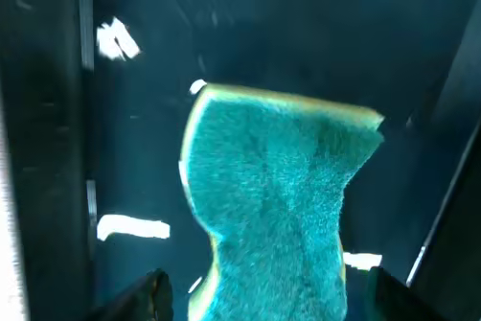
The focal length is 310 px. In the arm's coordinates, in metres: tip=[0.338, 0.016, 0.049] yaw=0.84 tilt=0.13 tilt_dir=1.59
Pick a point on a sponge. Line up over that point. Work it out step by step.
Sponge: pixel (273, 211)
Spot straight below the gripper: (260, 235)
Offset right in the picture ≈ 0.004 m
Offset up in the picture ≈ 0.010 m
Picture right, in the arm's axes = (cos(yaw), sin(yaw)) = (cos(0.84), sin(0.84)) = (0.667, 0.745)
Picture up, in the arm's axes = (-sin(yaw), cos(yaw)) = (-0.745, 0.667)
Move = offset right × picture right + offset up × picture up = 0.004 × (0.667, 0.745) + 0.010 × (-0.745, 0.667) = (-0.005, 0.010) m
Goal = tip + move = (0.338, 0.016) + (-0.005, 0.010) = (0.333, 0.026) m
Distance to move = √((-0.005)² + 0.010²) = 0.011 m
Already lined up (within 0.02 m)? 0.011 < 0.02, so yes
